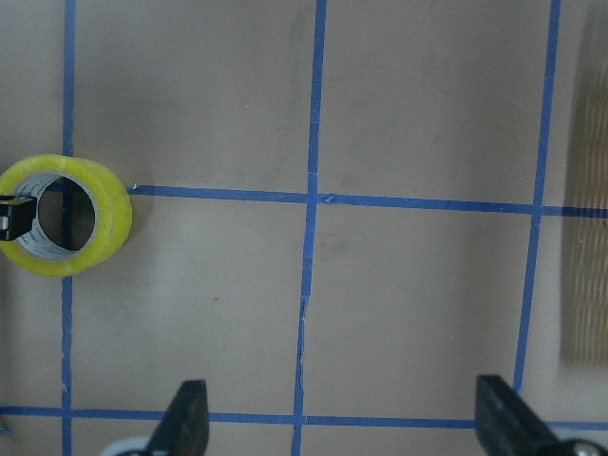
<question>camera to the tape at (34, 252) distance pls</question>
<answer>Approximately 40.3 cm.</answer>
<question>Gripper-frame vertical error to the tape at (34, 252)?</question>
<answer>Up 1.3 cm.</answer>
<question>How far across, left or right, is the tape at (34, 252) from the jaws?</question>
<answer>Left 26.3 cm.</answer>
